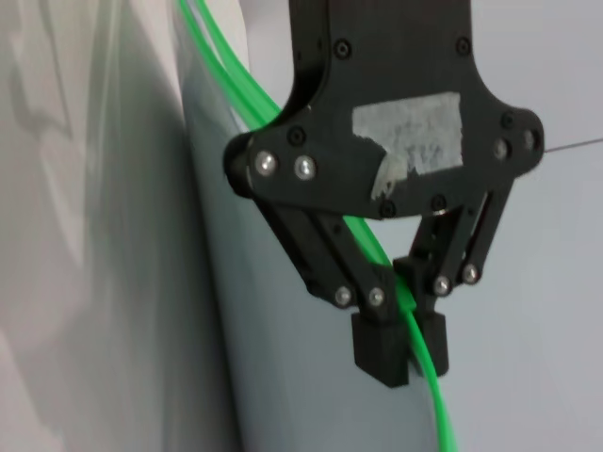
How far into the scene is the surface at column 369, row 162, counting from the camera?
121 mm

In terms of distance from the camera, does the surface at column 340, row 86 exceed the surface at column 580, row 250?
no

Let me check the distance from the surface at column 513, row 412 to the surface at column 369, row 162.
350 mm

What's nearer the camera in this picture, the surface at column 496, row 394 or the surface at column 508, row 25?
the surface at column 496, row 394

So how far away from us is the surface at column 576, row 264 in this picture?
446 mm

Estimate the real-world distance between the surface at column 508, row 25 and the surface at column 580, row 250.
221 mm

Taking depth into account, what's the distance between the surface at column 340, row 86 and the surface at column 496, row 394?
359 mm

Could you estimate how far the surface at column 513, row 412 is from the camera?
410 mm

